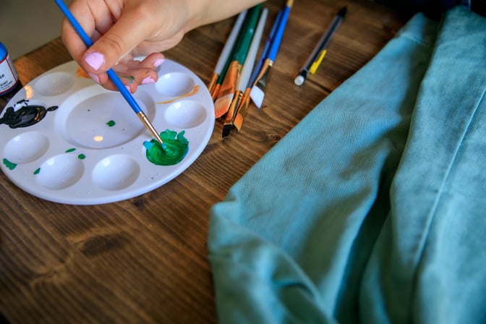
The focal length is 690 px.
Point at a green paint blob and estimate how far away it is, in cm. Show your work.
Pixel: (168, 149)
Opposite edges: (147, 155), (188, 141)
Size in the image = √((188 - 147)² + (155 - 141)²) = 43 px
Real size ≈ 3.4 cm
Depth = focal length × real size / size in the image = 690 × 3.4 / 43 = 54.6 cm
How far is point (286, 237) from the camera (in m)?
0.47
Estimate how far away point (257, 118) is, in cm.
56.2
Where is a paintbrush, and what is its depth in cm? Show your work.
Pixel: (244, 73)
Opposite edges: (224, 137), (266, 9)
Size in the image = √((266 - 224)² + (137 - 9)²) = 135 px
Real size ≈ 11.4 cm
Depth = focal length × real size / size in the image = 690 × 11.4 / 135 = 58.3 cm
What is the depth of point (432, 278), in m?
0.43
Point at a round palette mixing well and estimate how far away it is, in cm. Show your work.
Pixel: (100, 118)
Opposite edges: (56, 121), (154, 113)
Size in the image = √((154 - 56)² + (121 - 113)²) = 98 px
Real size ≈ 8.1 cm
Depth = focal length × real size / size in the image = 690 × 8.1 / 98 = 57.0 cm
